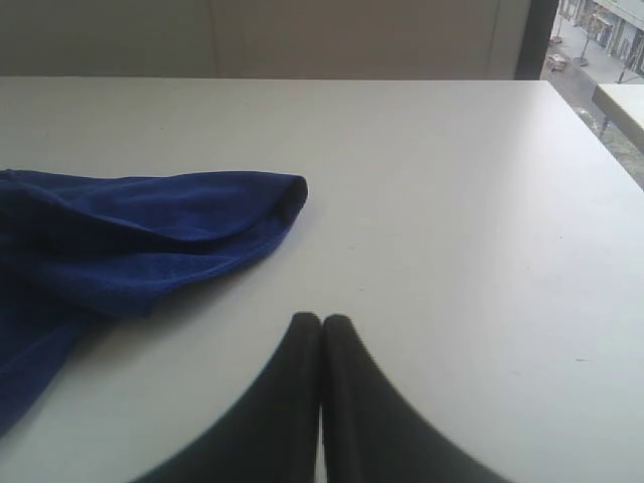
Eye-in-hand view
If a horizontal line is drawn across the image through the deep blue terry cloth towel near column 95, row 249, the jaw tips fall below it.
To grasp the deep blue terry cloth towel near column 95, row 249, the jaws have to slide left.
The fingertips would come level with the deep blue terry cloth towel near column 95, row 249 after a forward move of 0.229 metres.
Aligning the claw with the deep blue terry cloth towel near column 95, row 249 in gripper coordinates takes 0.158 metres left and 0.071 metres down.
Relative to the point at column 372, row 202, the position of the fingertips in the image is lower.
